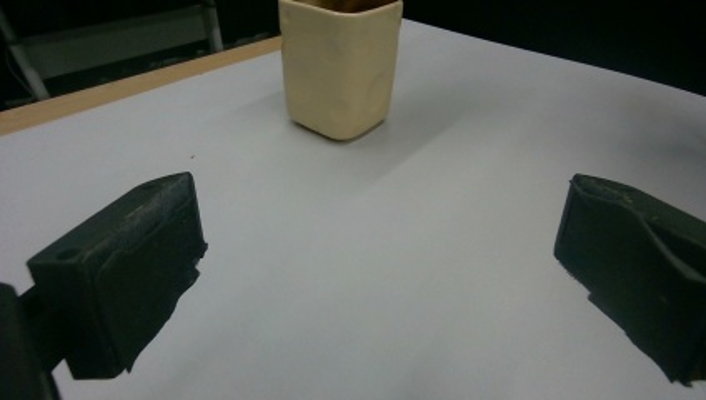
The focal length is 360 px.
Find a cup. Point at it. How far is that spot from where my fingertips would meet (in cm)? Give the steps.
Where the fingertips would meet: pixel (385, 206), depth ≈ 11.2 cm
Cup: pixel (338, 32), depth ≈ 26.7 cm
Ahead = object depth − fingertip depth = 26.7 − 11.2 = 15.5 cm
Right of the fingertips ≈ -2.1 cm
Down from the fingertips ≈ -12.6 cm
Total distance = √(ahead² + right² + down²) = √(15.5² + (-2.1)² + (-12.6)²) = 20.1 cm
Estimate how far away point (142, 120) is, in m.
0.348
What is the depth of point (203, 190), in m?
0.274
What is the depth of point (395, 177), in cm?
29.8
